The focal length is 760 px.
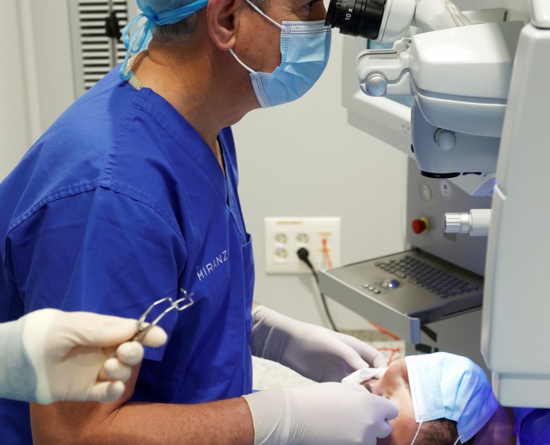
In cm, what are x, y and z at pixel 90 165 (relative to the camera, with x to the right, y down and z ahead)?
(-24, -7, 100)

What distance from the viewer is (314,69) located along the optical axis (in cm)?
121

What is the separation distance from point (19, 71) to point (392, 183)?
115 centimetres

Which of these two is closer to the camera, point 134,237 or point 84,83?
point 134,237

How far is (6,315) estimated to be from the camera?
3.74 feet

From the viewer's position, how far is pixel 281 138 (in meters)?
2.30

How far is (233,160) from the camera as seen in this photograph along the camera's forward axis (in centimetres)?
143

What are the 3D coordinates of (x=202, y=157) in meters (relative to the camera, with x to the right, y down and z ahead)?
(-0.11, -0.10, 1.16)

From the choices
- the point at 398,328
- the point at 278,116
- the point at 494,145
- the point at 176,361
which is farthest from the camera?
the point at 278,116

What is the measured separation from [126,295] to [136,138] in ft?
0.75

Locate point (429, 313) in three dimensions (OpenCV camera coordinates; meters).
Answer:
(0.31, 0.18, 1.56)

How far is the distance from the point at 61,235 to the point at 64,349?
33cm

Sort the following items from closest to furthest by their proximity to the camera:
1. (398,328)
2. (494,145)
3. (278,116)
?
(494,145)
(398,328)
(278,116)

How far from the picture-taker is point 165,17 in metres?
1.14

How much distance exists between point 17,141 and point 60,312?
165 cm

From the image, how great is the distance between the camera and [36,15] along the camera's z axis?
2.22m

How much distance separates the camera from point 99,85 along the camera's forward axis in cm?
118

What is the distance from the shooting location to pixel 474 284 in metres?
1.66

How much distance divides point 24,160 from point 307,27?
467 millimetres

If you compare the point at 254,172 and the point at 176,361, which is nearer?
the point at 176,361

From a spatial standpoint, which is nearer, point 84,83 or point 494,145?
point 494,145

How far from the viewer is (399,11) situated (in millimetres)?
992

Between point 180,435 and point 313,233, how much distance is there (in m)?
1.40
